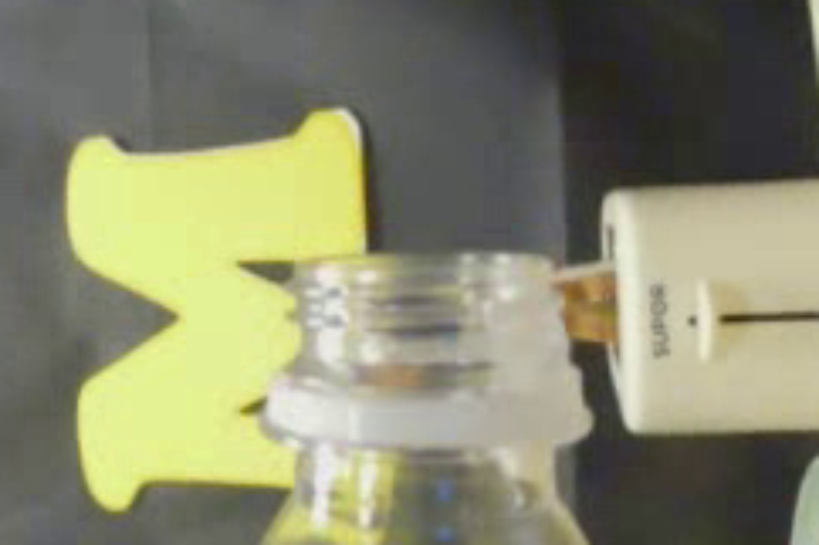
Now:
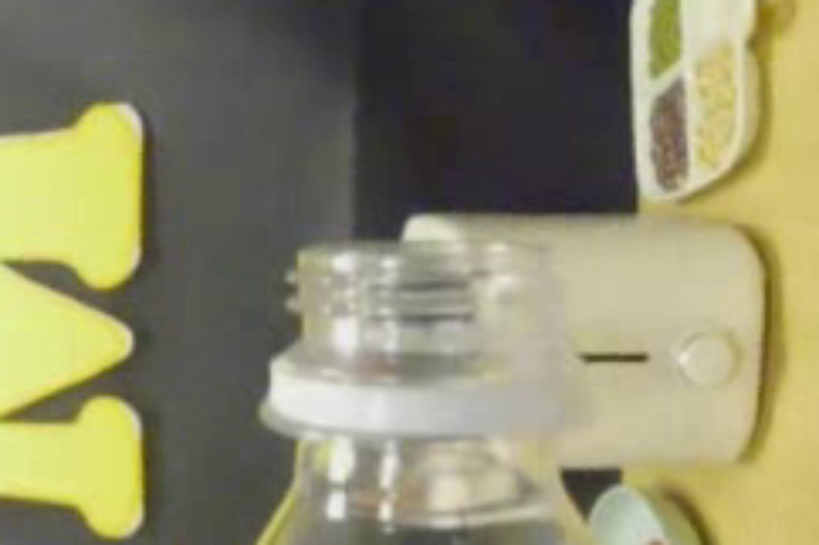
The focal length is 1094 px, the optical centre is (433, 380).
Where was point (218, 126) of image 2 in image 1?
[432, 124]
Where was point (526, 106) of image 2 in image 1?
[727, 82]
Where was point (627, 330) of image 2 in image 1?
[800, 289]
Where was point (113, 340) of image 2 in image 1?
hidden
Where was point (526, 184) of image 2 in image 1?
[732, 156]
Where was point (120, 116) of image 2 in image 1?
[338, 121]
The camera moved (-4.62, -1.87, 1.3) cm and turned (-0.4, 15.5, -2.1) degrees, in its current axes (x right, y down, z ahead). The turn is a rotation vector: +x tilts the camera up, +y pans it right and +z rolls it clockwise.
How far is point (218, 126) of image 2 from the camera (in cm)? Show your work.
In image 1: (432, 124)
Lens distortion: too large to triangulate
Estimated depth: about 72.7 cm
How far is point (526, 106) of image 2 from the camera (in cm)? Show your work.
In image 1: (727, 82)
Lens distortion: too large to triangulate
Estimated depth: about 72.8 cm
